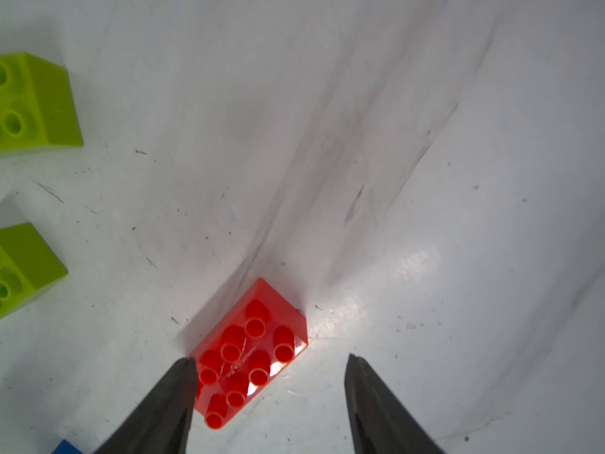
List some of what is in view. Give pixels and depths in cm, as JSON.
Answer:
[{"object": "red lego brick", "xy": [249, 354], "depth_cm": 11.5}]

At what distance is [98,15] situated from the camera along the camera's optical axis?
0.10 m

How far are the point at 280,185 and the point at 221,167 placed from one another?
0.03m

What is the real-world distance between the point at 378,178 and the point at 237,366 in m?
0.10

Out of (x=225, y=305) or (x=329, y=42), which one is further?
(x=225, y=305)

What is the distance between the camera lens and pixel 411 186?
0.396ft

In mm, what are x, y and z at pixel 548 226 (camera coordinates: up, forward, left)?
(0, 126, -106)

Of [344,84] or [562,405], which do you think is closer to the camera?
[344,84]

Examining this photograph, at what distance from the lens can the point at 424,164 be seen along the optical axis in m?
0.12

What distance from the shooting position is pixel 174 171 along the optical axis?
0.375 ft

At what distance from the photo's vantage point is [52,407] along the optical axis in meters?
0.14

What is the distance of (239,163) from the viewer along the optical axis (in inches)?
4.54

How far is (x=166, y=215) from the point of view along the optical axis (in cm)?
11.8

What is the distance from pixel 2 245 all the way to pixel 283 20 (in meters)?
0.16

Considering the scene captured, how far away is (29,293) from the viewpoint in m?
0.10

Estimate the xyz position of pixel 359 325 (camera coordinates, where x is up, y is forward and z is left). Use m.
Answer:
(-0.047, 0.134, -0.028)

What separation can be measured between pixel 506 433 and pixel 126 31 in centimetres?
26.0
